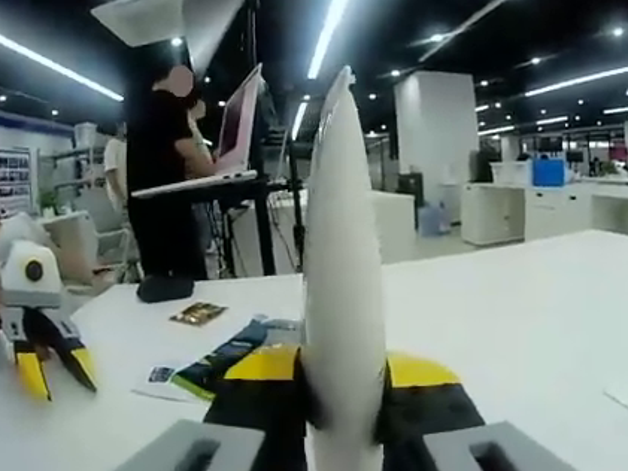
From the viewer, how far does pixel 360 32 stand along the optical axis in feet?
11.025

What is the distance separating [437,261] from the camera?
54.6cm

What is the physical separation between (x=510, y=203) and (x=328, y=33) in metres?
2.788

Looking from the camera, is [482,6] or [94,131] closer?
[482,6]

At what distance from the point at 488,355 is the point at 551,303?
15.0 cm

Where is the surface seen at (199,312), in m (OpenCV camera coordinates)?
(-0.157, 0.105, 0.401)

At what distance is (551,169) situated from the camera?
2.161 metres

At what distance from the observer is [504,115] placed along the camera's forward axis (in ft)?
15.034

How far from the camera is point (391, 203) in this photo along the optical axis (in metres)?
1.932

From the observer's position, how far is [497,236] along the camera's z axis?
3.088 metres

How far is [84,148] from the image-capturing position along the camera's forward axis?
13.175 feet

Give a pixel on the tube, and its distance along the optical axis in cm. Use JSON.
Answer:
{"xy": [342, 313], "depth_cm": 8.5}

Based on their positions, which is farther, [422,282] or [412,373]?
[422,282]

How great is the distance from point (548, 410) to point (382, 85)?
561.6 cm

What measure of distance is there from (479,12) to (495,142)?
2833 mm

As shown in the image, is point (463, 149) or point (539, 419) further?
point (463, 149)

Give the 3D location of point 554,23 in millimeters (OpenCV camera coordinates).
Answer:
(2868, -2570, 2319)

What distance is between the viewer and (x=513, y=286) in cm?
37.7
